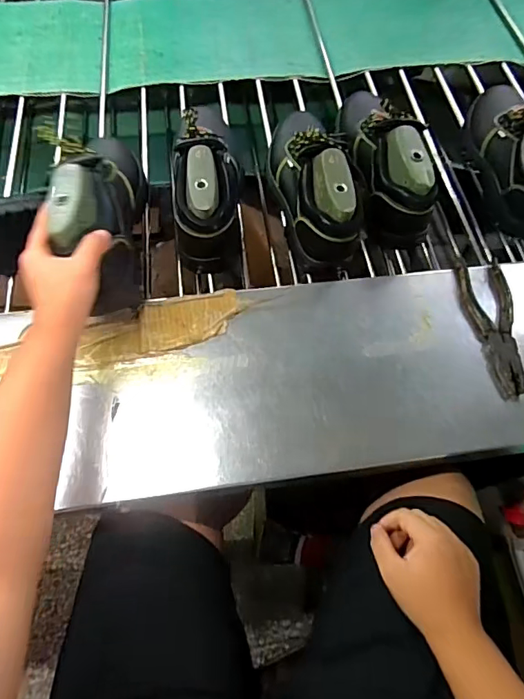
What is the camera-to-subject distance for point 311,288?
0.650 meters

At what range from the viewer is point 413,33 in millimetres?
1014

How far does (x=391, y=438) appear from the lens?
0.598 m

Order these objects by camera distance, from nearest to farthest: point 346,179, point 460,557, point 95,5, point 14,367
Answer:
1. point 14,367
2. point 460,557
3. point 346,179
4. point 95,5

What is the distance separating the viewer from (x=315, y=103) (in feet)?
4.571

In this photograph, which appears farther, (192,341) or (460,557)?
(192,341)

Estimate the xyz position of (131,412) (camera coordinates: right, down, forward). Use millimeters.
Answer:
(-153, 70, 588)

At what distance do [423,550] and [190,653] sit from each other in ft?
0.896

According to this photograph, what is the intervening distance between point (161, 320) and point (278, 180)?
0.288m

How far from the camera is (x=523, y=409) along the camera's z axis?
24.41 inches

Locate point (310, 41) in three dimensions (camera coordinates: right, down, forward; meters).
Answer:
(0.102, -0.646, 0.956)

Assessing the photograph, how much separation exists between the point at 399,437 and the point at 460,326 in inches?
7.03

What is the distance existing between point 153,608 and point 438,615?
30.4 cm

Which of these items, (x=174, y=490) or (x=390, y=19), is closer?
(x=174, y=490)

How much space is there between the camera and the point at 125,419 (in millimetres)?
585

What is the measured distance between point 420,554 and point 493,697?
109mm

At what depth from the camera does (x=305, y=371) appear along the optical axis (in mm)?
619

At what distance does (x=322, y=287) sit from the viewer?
0.654 meters

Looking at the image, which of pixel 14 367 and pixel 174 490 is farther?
pixel 174 490

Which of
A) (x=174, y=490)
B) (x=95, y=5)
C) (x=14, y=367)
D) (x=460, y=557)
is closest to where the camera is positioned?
(x=14, y=367)

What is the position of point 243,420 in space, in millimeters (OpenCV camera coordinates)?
(-22, 79, 589)

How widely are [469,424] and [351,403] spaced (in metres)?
0.140

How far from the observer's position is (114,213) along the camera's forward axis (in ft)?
1.825
